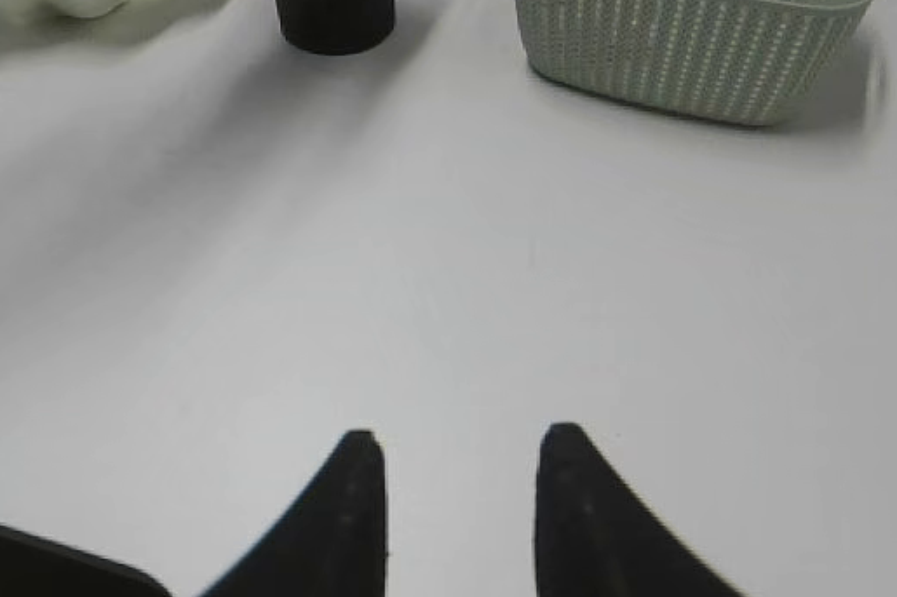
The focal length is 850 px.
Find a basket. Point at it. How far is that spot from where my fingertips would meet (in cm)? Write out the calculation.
Where the fingertips would meet: at (465, 497), depth ~ 12.1 cm
Basket: at (697, 20), depth ~ 45.5 cm
Forward = object depth - fingertip depth = 45.5 - 12.1 = 33.4 cm
Right of the fingertips ~ 12.0 cm
Down from the fingertips ~ -18.3 cm
Total distance = sqrt(forward**2 + right**2 + down**2) = sqrt(33.4**2 + 12.0**2 + (-18.3)**2) = 39.9 cm
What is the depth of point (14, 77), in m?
0.521
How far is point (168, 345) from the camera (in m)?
0.404
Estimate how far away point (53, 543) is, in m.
0.347
